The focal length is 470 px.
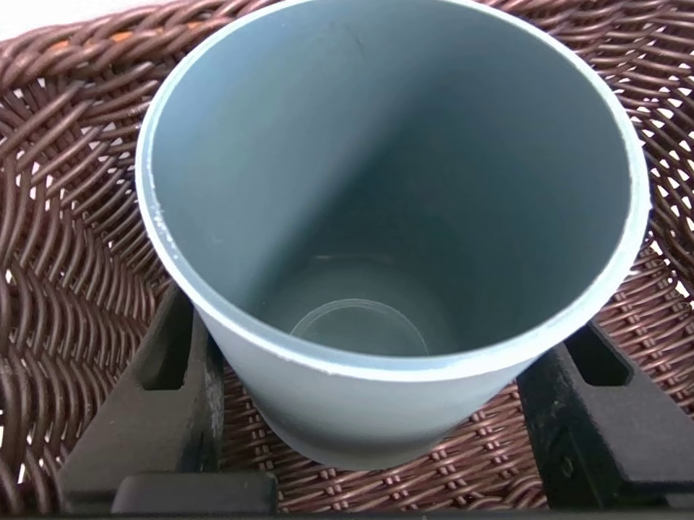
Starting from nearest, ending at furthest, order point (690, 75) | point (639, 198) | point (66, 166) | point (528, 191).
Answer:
1. point (639, 198)
2. point (528, 191)
3. point (66, 166)
4. point (690, 75)

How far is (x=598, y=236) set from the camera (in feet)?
0.25

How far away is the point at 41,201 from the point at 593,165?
14.2cm

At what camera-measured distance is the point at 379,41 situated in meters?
0.09

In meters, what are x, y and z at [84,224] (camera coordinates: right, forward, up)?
(-0.089, 0.154, 0.012)

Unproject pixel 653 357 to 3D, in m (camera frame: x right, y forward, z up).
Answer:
(0.135, 0.209, -0.043)

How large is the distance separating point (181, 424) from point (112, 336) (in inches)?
3.92

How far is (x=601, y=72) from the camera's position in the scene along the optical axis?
199mm

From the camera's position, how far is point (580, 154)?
83mm

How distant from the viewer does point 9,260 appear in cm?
11.5

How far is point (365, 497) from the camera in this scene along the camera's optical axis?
6.93 inches

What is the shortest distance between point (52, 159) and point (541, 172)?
0.440 feet

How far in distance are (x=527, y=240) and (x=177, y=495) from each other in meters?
0.08

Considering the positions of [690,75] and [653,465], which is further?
[690,75]

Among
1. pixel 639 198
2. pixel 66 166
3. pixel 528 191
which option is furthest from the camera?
pixel 66 166

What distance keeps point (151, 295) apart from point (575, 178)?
0.17 meters

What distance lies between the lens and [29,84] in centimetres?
12.4

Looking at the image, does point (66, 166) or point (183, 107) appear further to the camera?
point (66, 166)

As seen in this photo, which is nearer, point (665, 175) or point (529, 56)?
point (529, 56)

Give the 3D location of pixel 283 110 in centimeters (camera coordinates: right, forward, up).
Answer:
(-1.4, 10.1, 3.3)

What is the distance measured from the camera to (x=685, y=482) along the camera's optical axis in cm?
7.0

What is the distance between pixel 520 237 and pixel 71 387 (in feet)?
0.41

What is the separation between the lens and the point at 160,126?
0.07 metres
